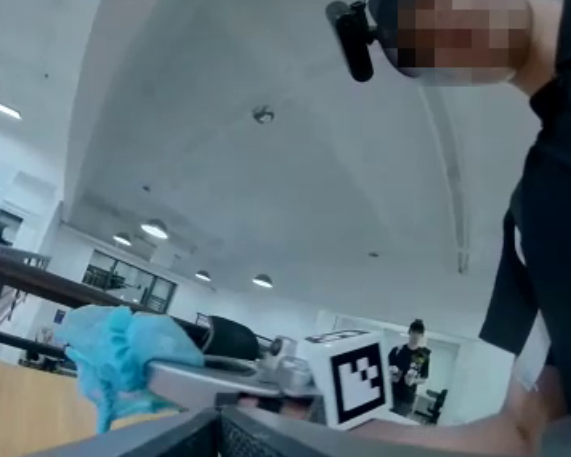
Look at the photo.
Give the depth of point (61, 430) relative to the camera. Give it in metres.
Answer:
0.23 m
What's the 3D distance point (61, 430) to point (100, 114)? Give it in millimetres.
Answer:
2092 mm
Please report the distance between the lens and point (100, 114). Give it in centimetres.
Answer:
151 cm
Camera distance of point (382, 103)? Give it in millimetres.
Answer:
2442 mm
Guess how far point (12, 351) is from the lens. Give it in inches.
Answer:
40 in
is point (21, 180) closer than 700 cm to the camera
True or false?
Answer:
true
